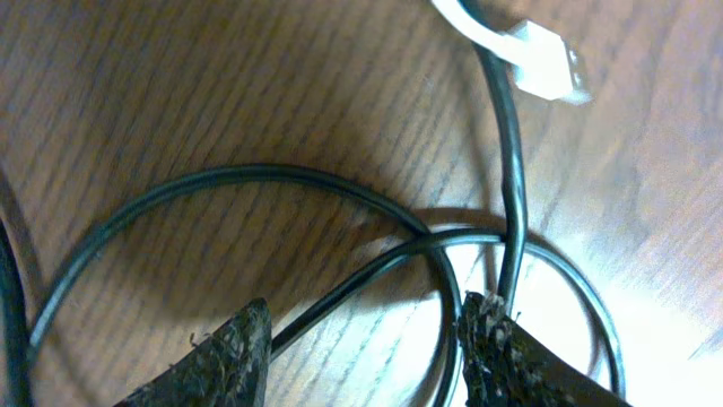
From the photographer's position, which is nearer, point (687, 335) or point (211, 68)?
point (211, 68)

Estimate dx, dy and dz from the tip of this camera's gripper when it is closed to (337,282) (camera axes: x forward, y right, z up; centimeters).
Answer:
(1.2, -0.6, 1.2)

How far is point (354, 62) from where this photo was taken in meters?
0.095

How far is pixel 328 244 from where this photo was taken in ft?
0.341

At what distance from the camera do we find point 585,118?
10.1 cm

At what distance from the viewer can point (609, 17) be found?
0.096 meters

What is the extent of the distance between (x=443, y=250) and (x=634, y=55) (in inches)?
2.91

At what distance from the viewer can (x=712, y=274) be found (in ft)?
0.372

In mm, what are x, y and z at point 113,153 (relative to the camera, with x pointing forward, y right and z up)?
(95, -64, 13)

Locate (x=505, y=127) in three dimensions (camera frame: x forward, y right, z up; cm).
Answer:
(9.9, 4.0, 2.0)

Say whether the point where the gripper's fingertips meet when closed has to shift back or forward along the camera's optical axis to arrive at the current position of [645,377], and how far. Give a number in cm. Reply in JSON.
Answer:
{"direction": "forward", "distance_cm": 2.5}

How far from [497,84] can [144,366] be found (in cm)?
12.9

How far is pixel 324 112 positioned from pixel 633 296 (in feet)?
0.360

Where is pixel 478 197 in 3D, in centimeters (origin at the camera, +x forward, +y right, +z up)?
(10.4, 3.4, 0.1)

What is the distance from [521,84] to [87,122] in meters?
0.112

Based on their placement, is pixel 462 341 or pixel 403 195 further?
pixel 403 195

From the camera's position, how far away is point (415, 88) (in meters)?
0.097

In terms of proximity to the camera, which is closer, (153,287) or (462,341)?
(462,341)

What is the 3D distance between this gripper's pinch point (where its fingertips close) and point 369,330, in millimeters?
16

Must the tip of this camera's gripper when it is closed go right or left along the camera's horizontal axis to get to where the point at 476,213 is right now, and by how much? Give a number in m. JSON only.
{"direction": "right", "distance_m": 0.034}

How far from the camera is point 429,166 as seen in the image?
0.101m

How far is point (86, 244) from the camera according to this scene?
0.099 meters

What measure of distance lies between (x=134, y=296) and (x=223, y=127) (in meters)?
0.055

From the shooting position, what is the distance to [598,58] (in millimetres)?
98

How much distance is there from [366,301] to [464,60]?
72mm
